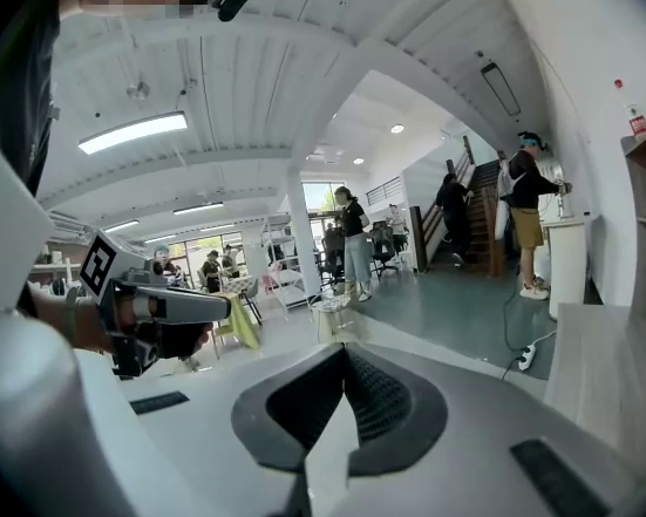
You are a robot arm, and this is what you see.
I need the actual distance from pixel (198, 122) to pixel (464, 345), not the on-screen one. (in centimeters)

356.3 centimeters

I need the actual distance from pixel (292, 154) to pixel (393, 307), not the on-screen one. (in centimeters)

295.6 centimeters

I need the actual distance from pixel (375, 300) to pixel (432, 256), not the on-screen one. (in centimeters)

203.1 centimeters

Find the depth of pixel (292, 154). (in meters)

2.871 meters

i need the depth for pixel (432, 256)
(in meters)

3.394 meters

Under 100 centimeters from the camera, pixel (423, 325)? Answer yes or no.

no

